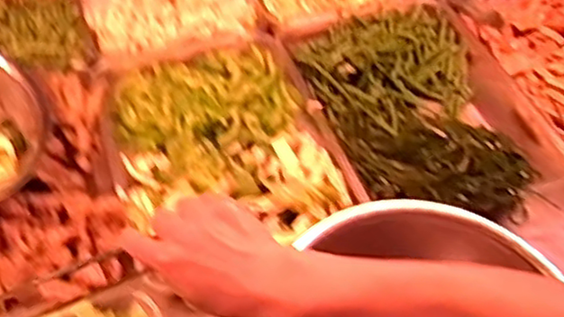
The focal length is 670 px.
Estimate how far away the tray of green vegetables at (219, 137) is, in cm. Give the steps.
Opposite edges: (108, 165), (351, 166)
Real size ≈ 29.7 cm
Size in pixels = √((351 - 108)² + (166 - 165)²) = 243 px
Depth = focal length × real size / size in pixels = 670 × 29.7 / 243 = 81.9 cm
